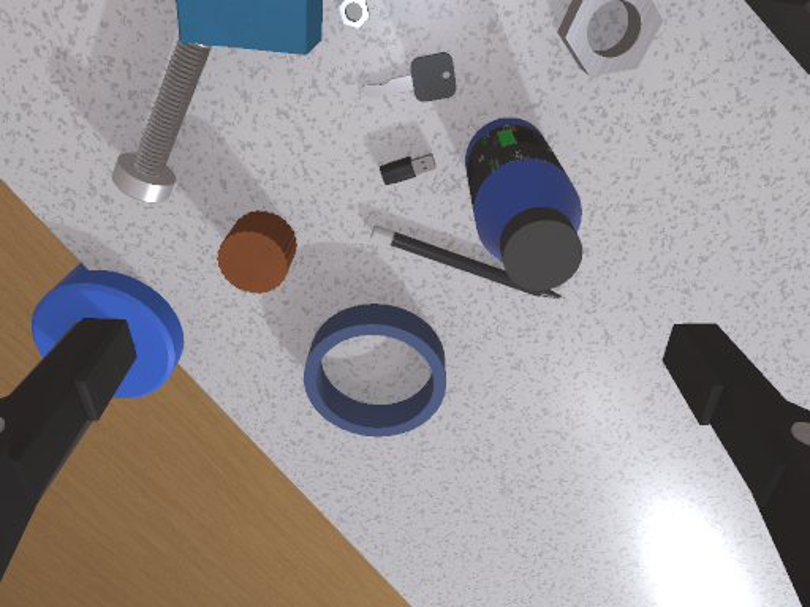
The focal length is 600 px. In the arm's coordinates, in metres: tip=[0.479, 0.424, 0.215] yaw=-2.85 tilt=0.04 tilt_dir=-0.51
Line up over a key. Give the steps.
Key: pixel (421, 79)
Going straight down, the gripper lands at: (415, 95)
Gap right in the picture ~ 0.002 m
Gap up in the picture ~ 0.008 m
Picture right, in the arm's axes = (cos(yaw), sin(yaw)) = (cos(-2.85), sin(-2.85)) = (-0.958, -0.287)
Picture up, in the arm's axes = (-sin(yaw), cos(yaw)) = (0.287, -0.958)
Move = gap right * picture right + gap up * picture up = 0.002 * (-0.958, -0.287) + 0.008 * (0.287, -0.958) = (0.000, -0.008) m
New position = tip + move = (0.479, 0.424) + (0.000, -0.008) = (0.479, 0.416) m
Distance to move = sqrt(0.000**2 + (-0.008)**2) = 0.008 m
Lined up already (within 0.02 m)? 0.008 < 0.02, so yes
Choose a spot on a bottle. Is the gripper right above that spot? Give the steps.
Bottle: pixel (524, 204)
Going straight down, the gripper lands at: (415, 95)
Gap right in the picture ~ 0.044 m
Gap up in the picture ~ -0.020 m
Picture right, in the arm's axes = (cos(yaw), sin(yaw)) = (cos(-2.85), sin(-2.85)) = (-0.958, -0.287)
Picture up, in the arm's axes = (-sin(yaw), cos(yaw)) = (0.287, -0.958)
Move = gap right * picture right + gap up * picture up = 0.044 * (-0.958, -0.287) + (-0.020) * (0.287, -0.958) = (-0.048, 0.007) m
New position = tip + move = (0.479, 0.424) + (-0.048, 0.007) = (0.431, 0.431) m
Distance to move = sqrt((-0.048)**2 + 0.007**2) = 0.049 m
Lined up (within 0.02 m)? 0.049 >= 0.02, so no
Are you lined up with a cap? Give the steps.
Cap: pixel (257, 252)
Going straight down, the gripper lands at: (415, 95)
Gap right in the picture ~ -0.087 m
Gap up in the picture ~ -0.079 m
Picture right, in the arm's axes = (cos(yaw), sin(yaw)) = (cos(-2.85), sin(-2.85)) = (-0.958, -0.287)
Picture up, in the arm's axes = (-sin(yaw), cos(yaw)) = (0.287, -0.958)
Move = gap right * picture right + gap up * picture up = -0.087 * (-0.958, -0.287) + (-0.079) * (0.287, -0.958) = (0.061, 0.101) m
New position = tip + move = (0.479, 0.424) + (0.061, 0.101) = (0.540, 0.525) m
Distance to move = sqrt(0.061**2 + 0.101**2) = 0.118 m
Lined up (within 0.02 m)? 0.118 >= 0.02, so no
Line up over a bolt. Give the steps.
Bolt: pixel (162, 128)
Going straight down, the gripper lands at: (415, 95)
Gap right in the picture ~ -0.130 m
Gap up in the picture ~ -0.014 m
Picture right, in the arm's axes = (cos(yaw), sin(yaw)) = (cos(-2.85), sin(-2.85)) = (-0.958, -0.287)
Picture up, in the arm's axes = (-sin(yaw), cos(yaw)) = (0.287, -0.958)
Move = gap right * picture right + gap up * picture up = -0.130 * (-0.958, -0.287) + (-0.014) * (0.287, -0.958) = (0.121, 0.051) m
New position = tip + move = (0.479, 0.424) + (0.121, 0.051) = (0.600, 0.475) m
Distance to move = sqrt(0.121**2 + 0.051**2) = 0.131 m
Lined up already (within 0.02 m)? 0.131 >= 0.02, so no
